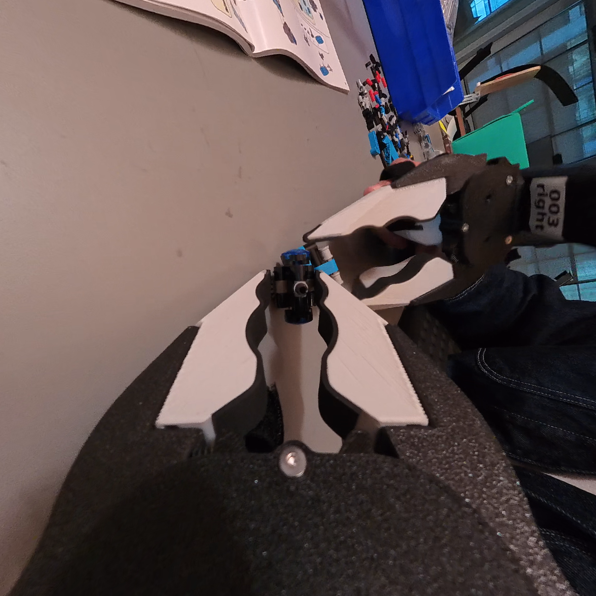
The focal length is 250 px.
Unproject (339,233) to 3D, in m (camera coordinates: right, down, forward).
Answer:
(0.026, -0.042, 0.164)

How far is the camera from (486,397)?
12.46 inches

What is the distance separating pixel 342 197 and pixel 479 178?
0.385 ft

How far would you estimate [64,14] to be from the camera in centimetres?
9.7

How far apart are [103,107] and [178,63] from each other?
0.058 m

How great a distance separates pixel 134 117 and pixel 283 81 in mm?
150

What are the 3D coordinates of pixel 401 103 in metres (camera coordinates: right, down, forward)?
(0.191, -0.360, 0.470)

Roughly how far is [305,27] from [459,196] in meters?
0.230

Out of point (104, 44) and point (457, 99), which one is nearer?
point (104, 44)

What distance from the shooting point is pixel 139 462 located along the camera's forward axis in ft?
0.179

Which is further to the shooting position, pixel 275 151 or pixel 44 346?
pixel 275 151

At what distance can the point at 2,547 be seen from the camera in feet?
0.219

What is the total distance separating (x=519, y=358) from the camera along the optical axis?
1.064ft

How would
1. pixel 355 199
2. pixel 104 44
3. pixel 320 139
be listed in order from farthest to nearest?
1. pixel 355 199
2. pixel 320 139
3. pixel 104 44

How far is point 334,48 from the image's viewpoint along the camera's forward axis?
0.976 ft

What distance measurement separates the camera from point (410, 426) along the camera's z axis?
63mm

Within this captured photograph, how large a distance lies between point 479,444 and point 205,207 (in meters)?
0.142

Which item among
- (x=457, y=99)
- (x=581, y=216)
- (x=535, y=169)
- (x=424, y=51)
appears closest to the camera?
(x=581, y=216)

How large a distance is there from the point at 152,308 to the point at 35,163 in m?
0.060

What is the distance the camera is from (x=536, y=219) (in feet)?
0.583

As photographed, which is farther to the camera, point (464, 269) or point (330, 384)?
point (464, 269)

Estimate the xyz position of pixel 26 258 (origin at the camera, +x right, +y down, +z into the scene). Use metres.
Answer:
(-0.085, -0.012, 0.079)

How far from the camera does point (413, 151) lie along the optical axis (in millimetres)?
553
